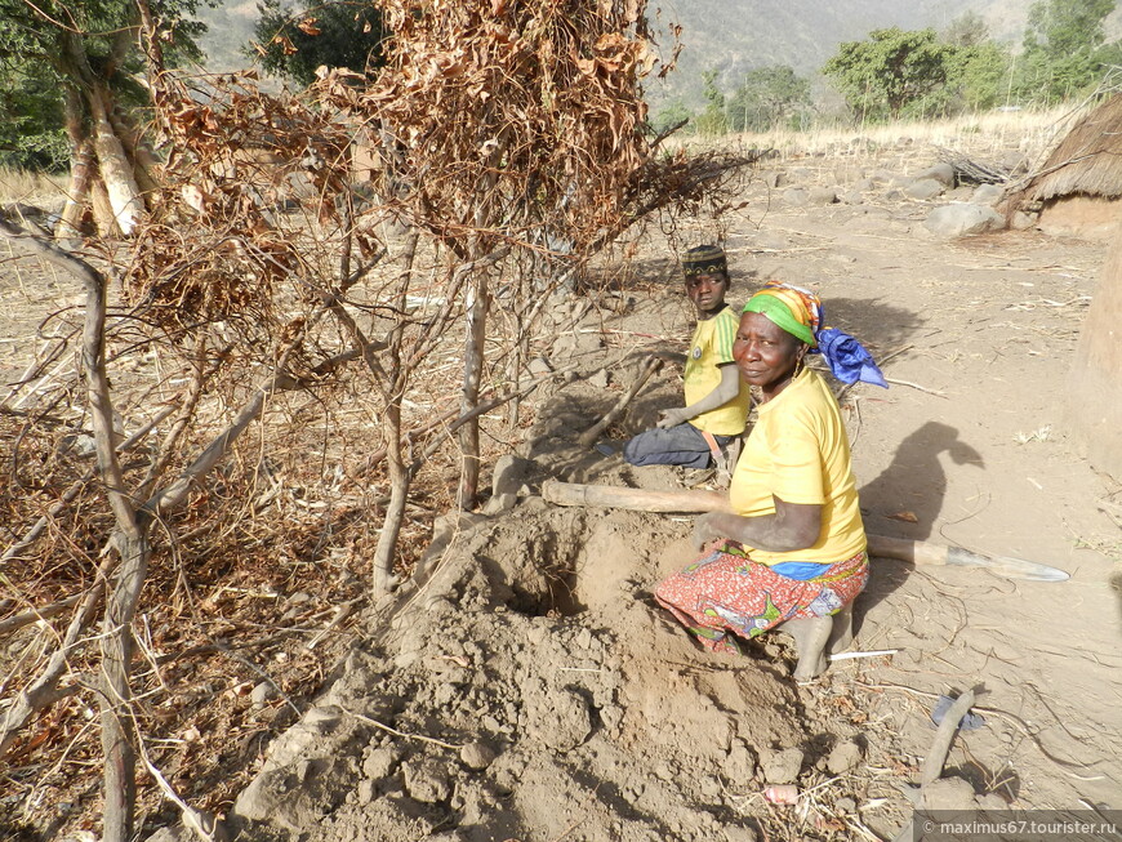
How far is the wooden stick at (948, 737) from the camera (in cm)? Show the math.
Edges: (969, 689), (921, 788)
Physical size ~ 36.3 cm
Apparent size = sqrt((969 - 921)**2 + (788 - 689)**2) = 110 px
Focal length ~ 610 px
Distance from the camera = focal length * physical size / apparent size = 610 * 36.3 / 110 = 201.3 cm
